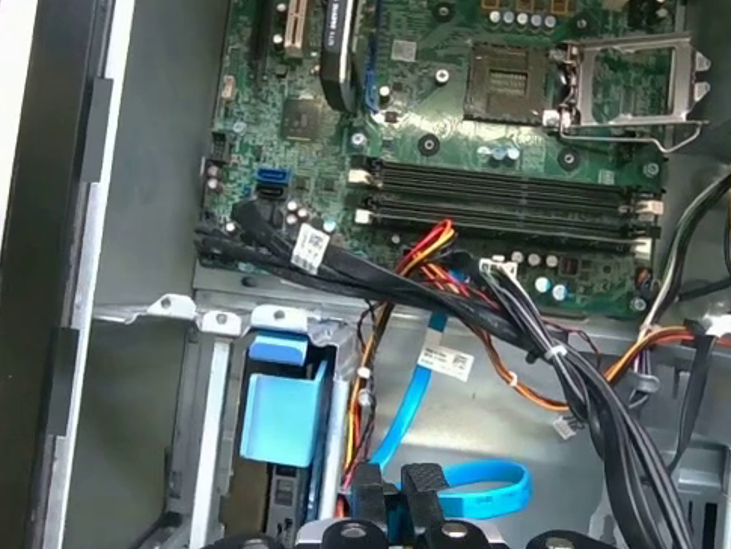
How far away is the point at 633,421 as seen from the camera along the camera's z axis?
243mm

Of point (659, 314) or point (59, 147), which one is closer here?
point (59, 147)

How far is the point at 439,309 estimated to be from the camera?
261mm

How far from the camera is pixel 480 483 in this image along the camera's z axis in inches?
8.85

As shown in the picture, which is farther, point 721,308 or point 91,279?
point 721,308

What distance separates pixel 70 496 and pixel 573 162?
0.923 feet

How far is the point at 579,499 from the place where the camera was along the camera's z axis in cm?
33.1

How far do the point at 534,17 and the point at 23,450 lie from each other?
30.4 centimetres

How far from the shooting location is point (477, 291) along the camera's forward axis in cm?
26.7

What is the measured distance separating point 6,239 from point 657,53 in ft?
1.044

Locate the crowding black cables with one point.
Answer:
(585, 391)

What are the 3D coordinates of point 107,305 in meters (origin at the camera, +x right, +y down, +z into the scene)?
(-0.085, 0.010, 0.195)

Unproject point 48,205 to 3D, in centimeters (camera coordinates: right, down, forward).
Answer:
(-9.2, -2.0, 17.1)

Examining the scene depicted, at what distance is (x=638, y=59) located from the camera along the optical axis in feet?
1.047

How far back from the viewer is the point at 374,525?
120 mm

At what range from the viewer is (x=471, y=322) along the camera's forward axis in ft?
0.858

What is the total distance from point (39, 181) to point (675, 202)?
1.001 ft

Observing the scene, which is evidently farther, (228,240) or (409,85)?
(409,85)
